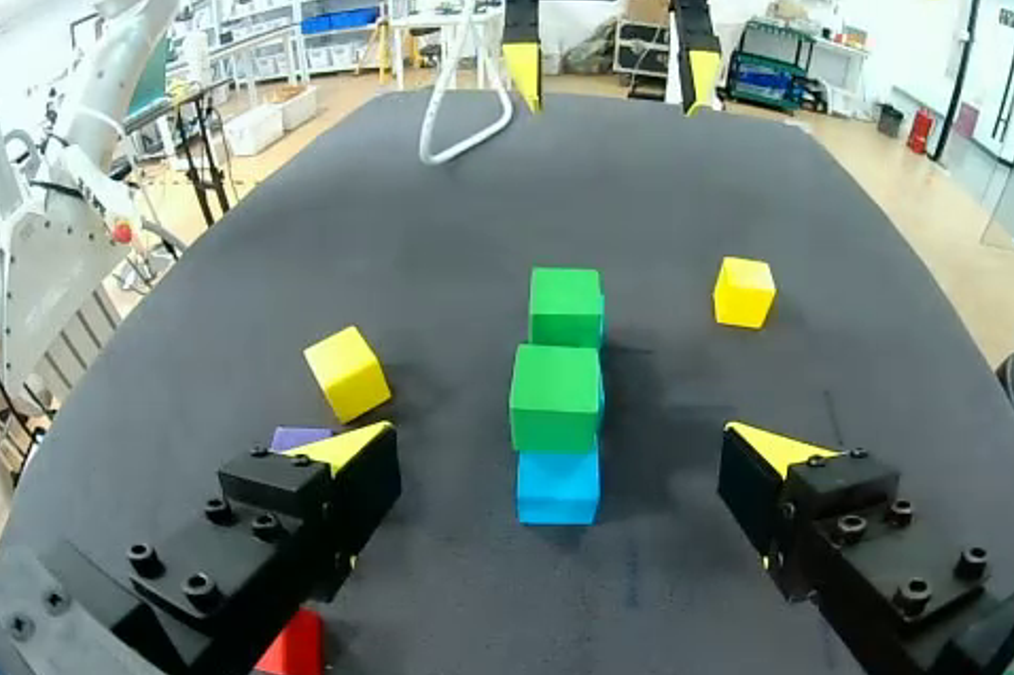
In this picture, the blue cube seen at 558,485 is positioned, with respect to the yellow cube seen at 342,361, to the right.
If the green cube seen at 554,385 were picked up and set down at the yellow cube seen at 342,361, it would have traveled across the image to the left.
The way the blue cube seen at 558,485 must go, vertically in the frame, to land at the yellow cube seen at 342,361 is up.
